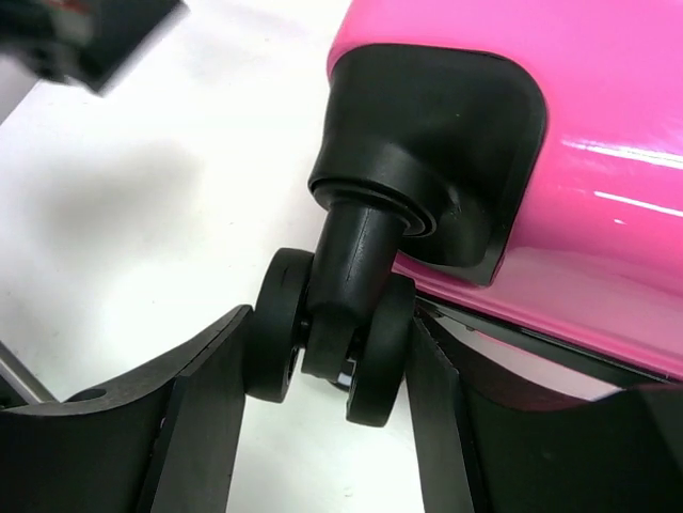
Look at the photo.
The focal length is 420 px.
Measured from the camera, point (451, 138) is 10.3 cm away.
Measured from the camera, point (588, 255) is 11.2 cm away.
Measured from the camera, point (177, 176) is 41.0 cm away.
